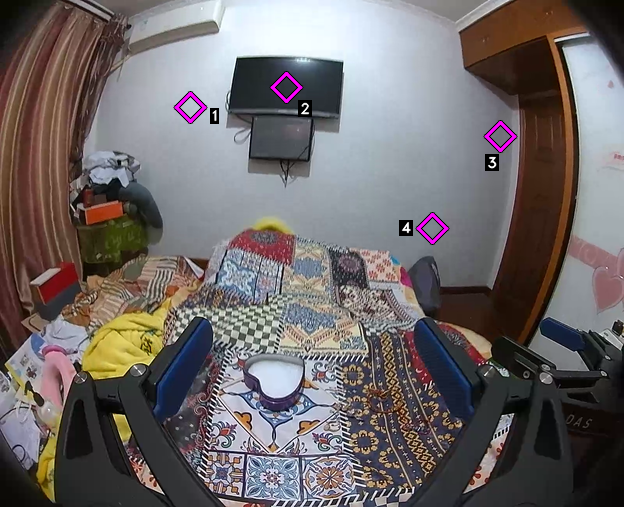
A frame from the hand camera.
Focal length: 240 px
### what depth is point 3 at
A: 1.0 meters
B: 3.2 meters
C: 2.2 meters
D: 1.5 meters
D: 1.5 meters

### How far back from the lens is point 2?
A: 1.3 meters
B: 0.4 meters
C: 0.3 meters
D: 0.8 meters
A: 1.3 meters

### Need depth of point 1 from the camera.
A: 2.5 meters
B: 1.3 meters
B: 1.3 meters

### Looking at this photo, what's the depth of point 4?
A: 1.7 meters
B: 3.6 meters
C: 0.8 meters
A: 1.7 meters

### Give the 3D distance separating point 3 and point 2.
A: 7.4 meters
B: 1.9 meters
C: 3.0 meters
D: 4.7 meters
B: 1.9 meters

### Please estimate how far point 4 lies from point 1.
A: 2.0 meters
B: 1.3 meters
A: 2.0 meters

